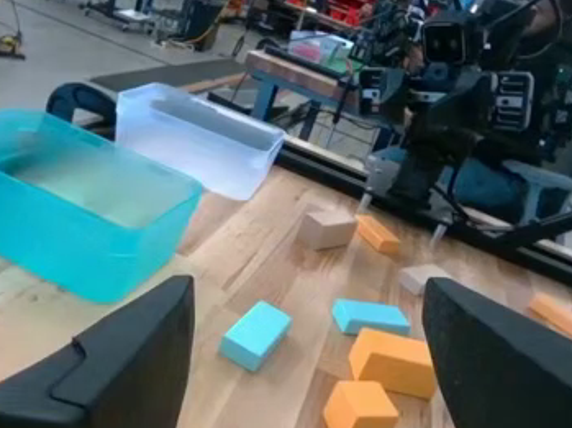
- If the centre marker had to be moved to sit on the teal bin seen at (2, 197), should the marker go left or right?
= left
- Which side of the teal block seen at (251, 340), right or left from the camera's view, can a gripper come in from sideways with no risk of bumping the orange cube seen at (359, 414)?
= left
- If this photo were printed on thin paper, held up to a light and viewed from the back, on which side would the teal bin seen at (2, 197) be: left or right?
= right
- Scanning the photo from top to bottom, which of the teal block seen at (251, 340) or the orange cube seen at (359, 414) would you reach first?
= the teal block
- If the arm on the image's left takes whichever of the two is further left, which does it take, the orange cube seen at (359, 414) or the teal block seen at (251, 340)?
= the teal block
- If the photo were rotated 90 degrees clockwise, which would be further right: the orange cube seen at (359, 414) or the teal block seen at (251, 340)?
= the teal block
